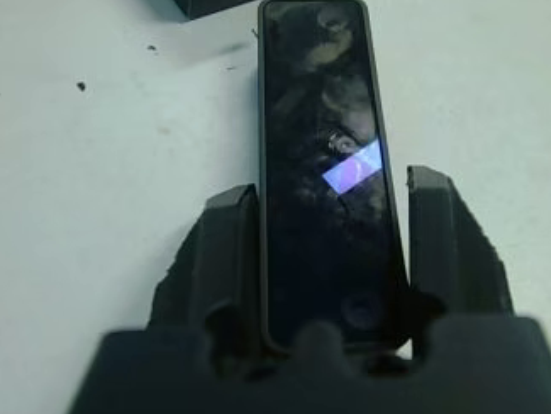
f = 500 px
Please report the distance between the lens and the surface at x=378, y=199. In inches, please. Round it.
4 inches.

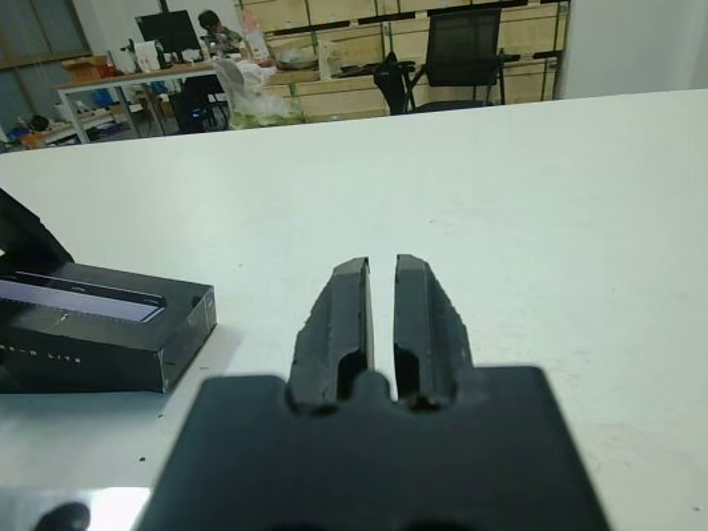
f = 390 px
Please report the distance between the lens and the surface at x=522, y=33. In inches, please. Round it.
92 inches.

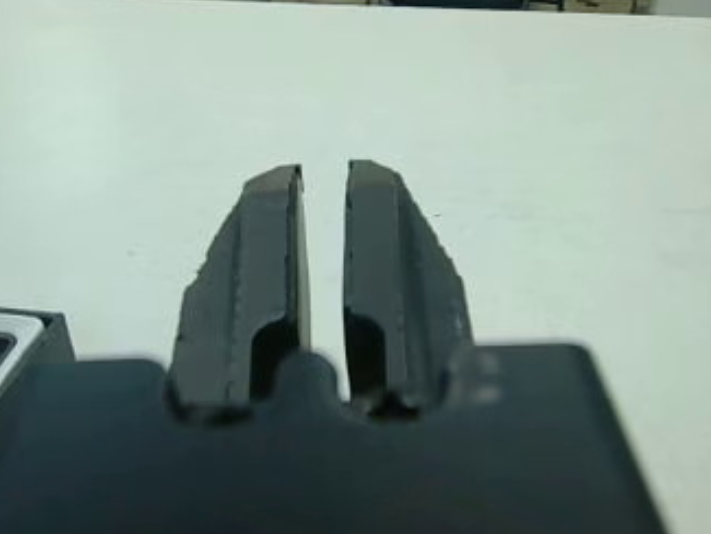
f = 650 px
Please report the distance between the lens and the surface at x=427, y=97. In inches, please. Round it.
17 inches.

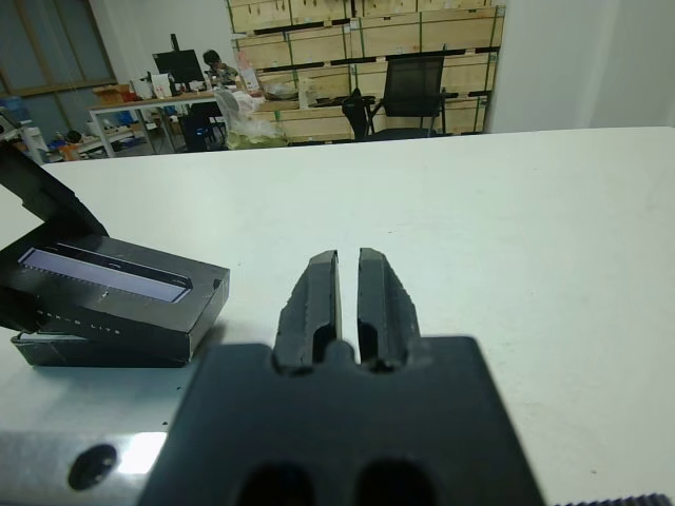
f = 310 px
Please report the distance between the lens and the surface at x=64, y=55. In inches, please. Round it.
147 inches.

